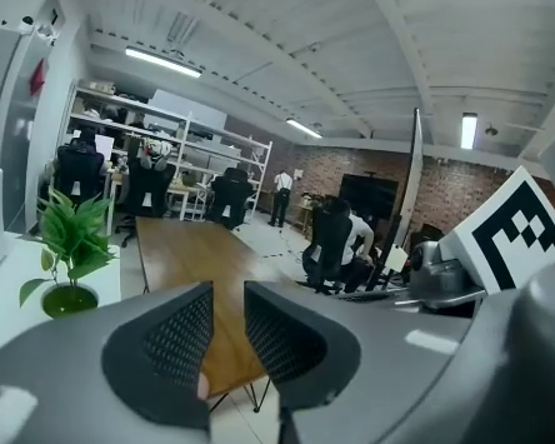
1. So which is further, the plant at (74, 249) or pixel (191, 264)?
Pixel (191, 264)
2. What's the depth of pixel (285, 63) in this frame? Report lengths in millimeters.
About 2034 millimeters
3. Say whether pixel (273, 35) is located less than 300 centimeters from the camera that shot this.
Yes
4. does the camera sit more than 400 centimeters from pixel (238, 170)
No
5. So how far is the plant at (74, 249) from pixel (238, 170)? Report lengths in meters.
About 2.228 meters
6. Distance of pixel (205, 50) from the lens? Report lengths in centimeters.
About 197.4 centimeters
